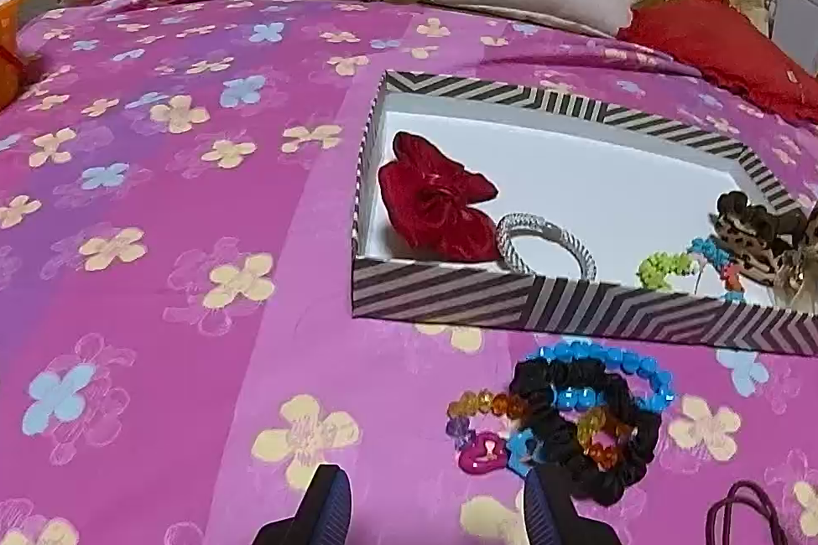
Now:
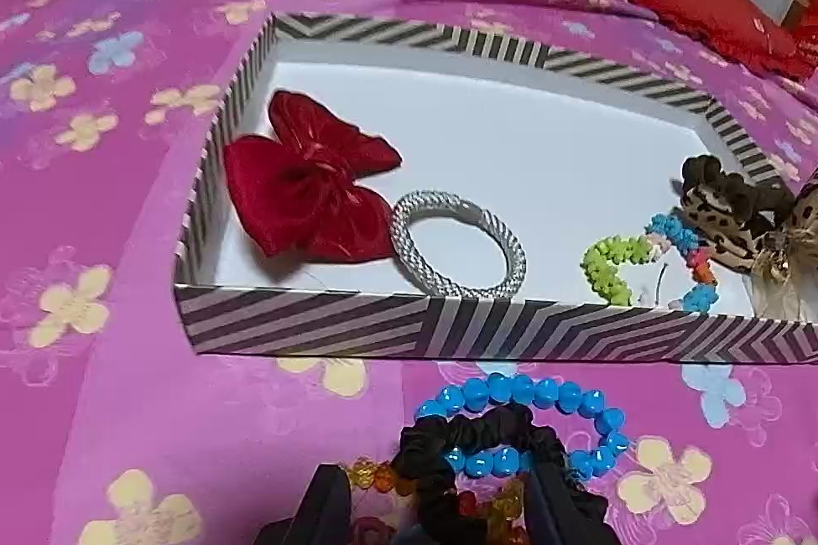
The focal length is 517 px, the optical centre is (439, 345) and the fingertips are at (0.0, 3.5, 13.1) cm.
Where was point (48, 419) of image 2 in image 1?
[225, 358]
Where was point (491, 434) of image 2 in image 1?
[576, 375]
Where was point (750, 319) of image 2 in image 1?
[765, 308]
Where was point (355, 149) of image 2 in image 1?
[463, 181]
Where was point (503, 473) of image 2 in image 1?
[584, 407]
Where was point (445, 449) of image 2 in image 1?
[546, 379]
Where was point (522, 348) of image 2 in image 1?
[595, 324]
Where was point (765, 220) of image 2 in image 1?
[784, 243]
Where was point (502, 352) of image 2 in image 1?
[580, 327]
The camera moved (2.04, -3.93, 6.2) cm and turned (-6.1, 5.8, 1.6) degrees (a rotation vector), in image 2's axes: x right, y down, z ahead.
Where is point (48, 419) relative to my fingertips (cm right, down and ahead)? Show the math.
Same point in image 1: (225, 358)
Lens distortion: too large to triangulate
Depth ≈ 13.9 cm
Right of the camera ≈ -13.5 cm
Down from the camera ≈ 2.5 cm
Offset = (right, down, depth) - fingertips = (-13.5, 2.5, 13.9) - (0.0, 3.5, 13.1) = (-13.5, -1.0, 0.8) cm
Between the fingers? no
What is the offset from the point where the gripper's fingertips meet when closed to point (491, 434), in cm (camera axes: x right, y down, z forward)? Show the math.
Same point in image 1: (576, 375)
Lens distortion: small
With the camera's turn undone = (576, 375) rotated by (6.1, -5.8, -1.6) degrees = (521, 317)
Shift in y = 317 - 434 = -117 px
Pixels from centre = 317 - 345 = -28 px
Depth = (focal length × move down - pixels from centre × move ahead) / shift = (517 × (-3.93) - (-28) × 6.2) / (-117) = (-2031.81 - (-173.6)) / (-117) = -1858.21 / (-117) = 15.9 cm
Right of the camera = (x - centre x) × depth / focal length = (491 - 439) × 15.9 / 517 = 1.6 cm
Down from the camera = (y - centre y) × depth / focal length = (434 - 345) × 15.9 / 517 = 2.7 cm
Offset = (right, down, depth) - fingertips = (1.6, 2.7, 15.9) - (0.0, 3.5, 13.1) = (1.6, -0.8, 2.8) cm
Between the fingers? no
